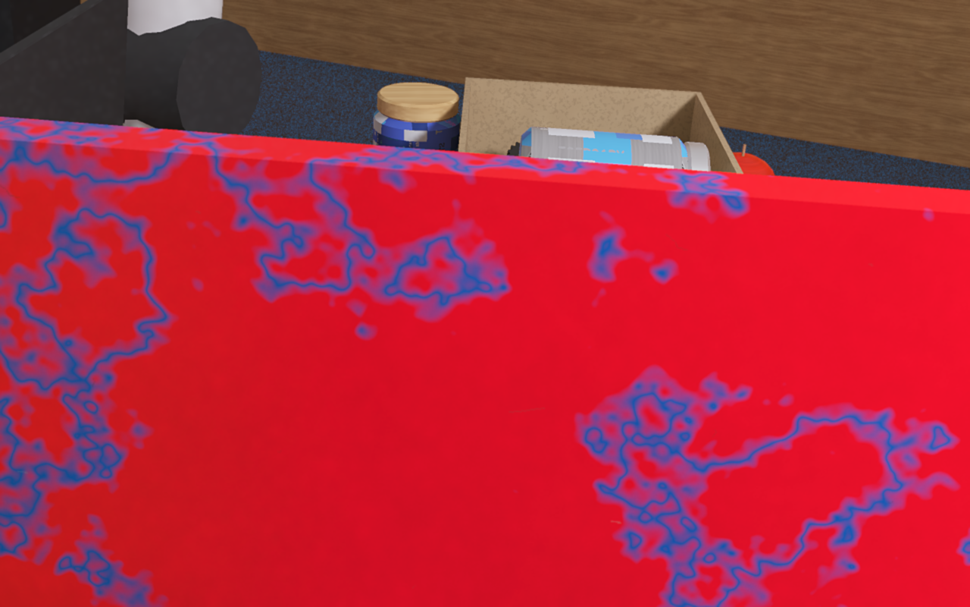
The distance from the camera to point column 152, row 55 is 36.5 inches.
In camera coordinates, point column 171, row 181 has a depth of 13.9 inches.
Measured point to point, point column 152, row 55 and point column 258, row 130 are 98.1 inches apart.
The scene depth at point column 258, row 130 is 132.7 inches.
In camera coordinates, point column 188, row 402 has a depth of 15.2 inches.
